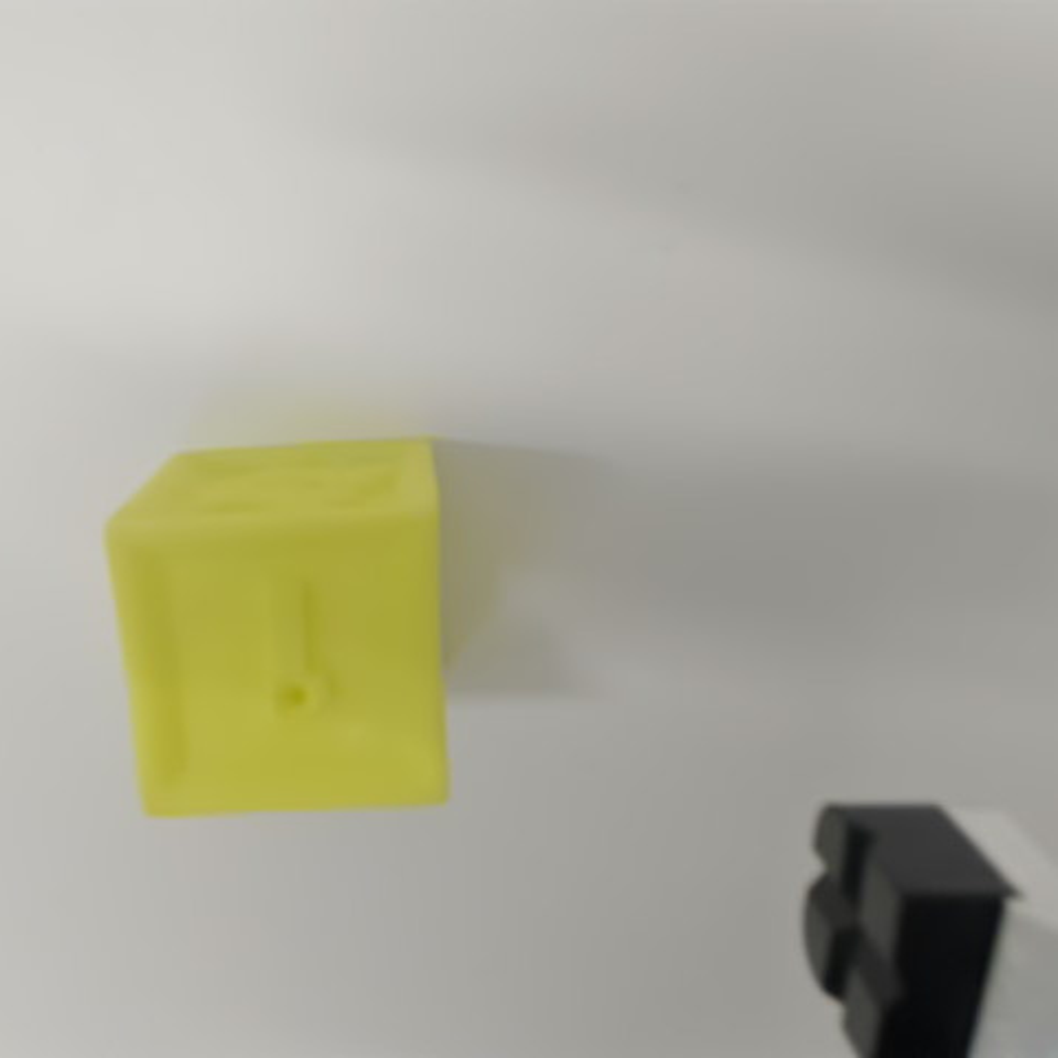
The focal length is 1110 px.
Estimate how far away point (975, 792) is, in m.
0.247
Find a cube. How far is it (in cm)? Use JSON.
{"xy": [274, 571], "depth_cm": 18.5}
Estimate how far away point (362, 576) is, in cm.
18.4
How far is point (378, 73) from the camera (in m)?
0.209
